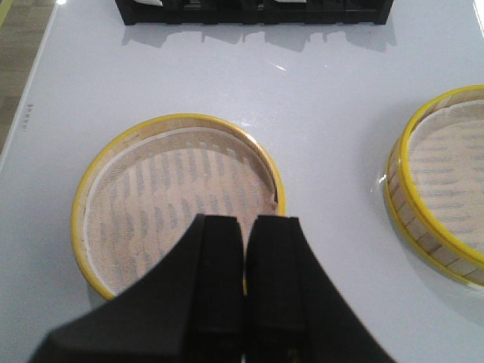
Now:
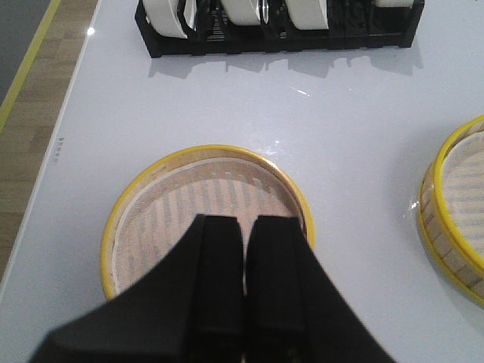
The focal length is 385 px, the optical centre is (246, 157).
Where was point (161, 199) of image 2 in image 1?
[134, 167]
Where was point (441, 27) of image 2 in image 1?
[415, 5]
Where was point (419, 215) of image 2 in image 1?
[386, 186]
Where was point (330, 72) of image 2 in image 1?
[306, 46]
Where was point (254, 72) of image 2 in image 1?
[231, 44]
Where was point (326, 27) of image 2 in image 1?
[304, 0]
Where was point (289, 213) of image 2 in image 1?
[261, 183]
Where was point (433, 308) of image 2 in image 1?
[395, 273]
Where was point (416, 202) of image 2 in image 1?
[384, 174]
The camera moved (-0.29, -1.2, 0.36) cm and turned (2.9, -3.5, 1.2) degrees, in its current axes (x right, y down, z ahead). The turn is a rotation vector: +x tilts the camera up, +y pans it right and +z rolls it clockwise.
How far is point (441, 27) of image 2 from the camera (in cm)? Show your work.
Same point in image 1: (415, 5)
Lens distortion: small
Corrected for the turn = (415, 5) rotated by (-2.9, 3.5, -1.2) degrees = (437, 19)
Shift in y = 19 - 27 = -8 px, too small to triangulate
Depth: about 59.7 cm
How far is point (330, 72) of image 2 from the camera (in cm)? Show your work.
Same point in image 1: (306, 46)
Lens distortion: small
Corrected for the turn = (306, 46) rotated by (-2.9, 3.5, -1.2) degrees = (327, 64)
Shift in y = 64 - 72 = -8 px, too small to triangulate
Depth: about 57.5 cm
